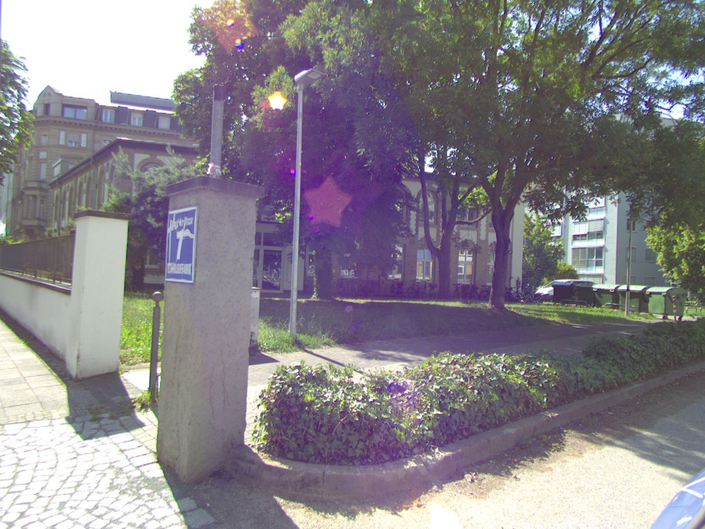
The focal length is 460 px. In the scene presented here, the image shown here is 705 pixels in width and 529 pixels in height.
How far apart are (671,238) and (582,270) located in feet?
61.3

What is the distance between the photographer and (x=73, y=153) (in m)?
47.8

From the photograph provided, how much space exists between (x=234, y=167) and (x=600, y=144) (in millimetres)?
14465

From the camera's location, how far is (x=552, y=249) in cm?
4726

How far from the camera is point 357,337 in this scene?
890cm

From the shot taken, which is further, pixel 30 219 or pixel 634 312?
pixel 30 219

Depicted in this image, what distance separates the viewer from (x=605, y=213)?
53302 millimetres

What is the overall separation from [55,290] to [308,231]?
8.17 meters

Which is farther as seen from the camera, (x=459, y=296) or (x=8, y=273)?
(x=459, y=296)

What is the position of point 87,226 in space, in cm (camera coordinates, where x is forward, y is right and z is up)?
(520, -310, 43)

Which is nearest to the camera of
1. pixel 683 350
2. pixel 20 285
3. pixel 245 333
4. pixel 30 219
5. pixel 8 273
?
pixel 245 333

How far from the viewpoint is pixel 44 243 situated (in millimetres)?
8305

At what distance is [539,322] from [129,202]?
1651cm

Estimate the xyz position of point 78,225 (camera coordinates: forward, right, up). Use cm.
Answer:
(549, -339, 46)

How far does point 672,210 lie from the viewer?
11.1m

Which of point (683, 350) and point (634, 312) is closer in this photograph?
point (683, 350)

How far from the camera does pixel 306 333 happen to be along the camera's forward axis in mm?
8329

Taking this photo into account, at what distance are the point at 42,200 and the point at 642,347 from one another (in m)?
55.4

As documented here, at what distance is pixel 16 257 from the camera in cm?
1111

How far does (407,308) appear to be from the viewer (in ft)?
50.5

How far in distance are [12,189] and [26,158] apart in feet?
46.7

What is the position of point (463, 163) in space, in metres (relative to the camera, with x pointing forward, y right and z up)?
(8.16, 1.94, 1.70)

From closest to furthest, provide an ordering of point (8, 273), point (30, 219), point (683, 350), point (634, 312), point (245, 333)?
point (245, 333) → point (683, 350) → point (8, 273) → point (634, 312) → point (30, 219)
